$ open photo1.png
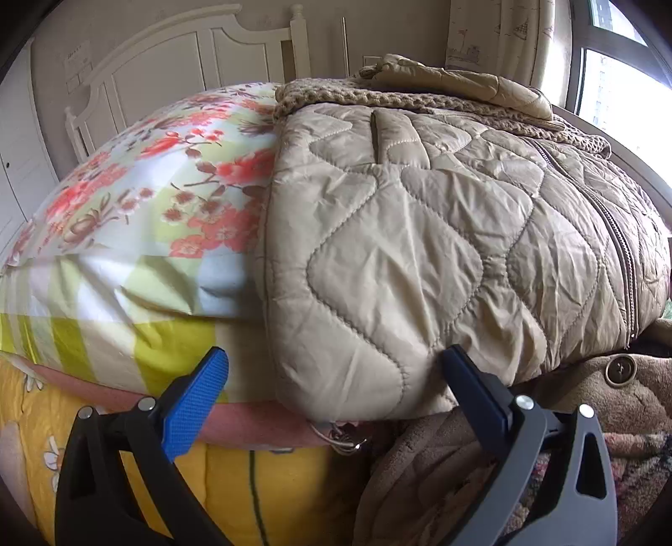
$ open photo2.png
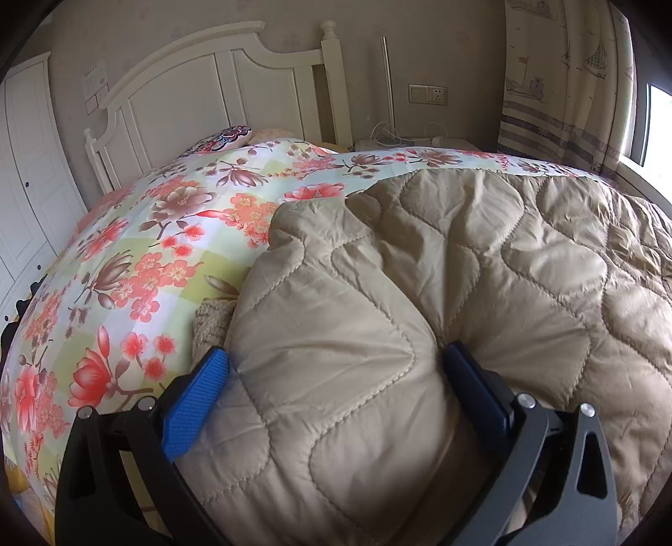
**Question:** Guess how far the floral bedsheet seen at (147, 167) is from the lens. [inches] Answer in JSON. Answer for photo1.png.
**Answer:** {"answer_in": 6.6}

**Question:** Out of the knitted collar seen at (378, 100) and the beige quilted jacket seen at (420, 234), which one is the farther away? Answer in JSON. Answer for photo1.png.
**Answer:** {"answer": "knitted collar"}

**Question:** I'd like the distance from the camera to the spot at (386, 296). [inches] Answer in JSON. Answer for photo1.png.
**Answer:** {"answer_in": 3.9}

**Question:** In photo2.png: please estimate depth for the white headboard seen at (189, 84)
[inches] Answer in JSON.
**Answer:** {"answer_in": 30.2}

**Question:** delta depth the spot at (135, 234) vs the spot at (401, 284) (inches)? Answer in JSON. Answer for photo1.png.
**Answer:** {"answer_in": 1.0}

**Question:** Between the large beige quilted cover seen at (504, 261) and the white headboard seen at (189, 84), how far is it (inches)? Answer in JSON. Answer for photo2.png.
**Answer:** {"answer_in": 50.7}

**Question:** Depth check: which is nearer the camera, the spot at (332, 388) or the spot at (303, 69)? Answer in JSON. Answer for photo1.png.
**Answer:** {"answer": "spot at (332, 388)"}

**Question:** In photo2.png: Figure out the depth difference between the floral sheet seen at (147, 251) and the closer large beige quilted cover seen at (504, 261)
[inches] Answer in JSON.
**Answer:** {"answer_in": 3.6}

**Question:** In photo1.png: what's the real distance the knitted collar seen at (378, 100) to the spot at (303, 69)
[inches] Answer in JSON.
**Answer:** {"answer_in": 41.2}

